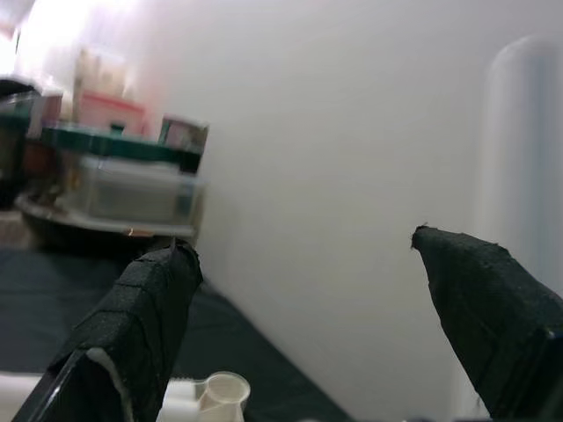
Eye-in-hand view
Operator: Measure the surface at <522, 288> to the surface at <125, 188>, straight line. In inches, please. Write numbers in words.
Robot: Thirty-five inches
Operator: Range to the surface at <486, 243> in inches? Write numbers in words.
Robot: Three inches
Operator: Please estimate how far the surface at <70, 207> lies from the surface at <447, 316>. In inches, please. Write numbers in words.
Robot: Thirty-eight inches
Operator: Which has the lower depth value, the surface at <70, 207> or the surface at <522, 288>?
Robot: The surface at <522, 288>
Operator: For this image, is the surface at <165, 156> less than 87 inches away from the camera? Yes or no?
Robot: Yes
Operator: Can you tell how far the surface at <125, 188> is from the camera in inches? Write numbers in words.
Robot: Thirty-three inches
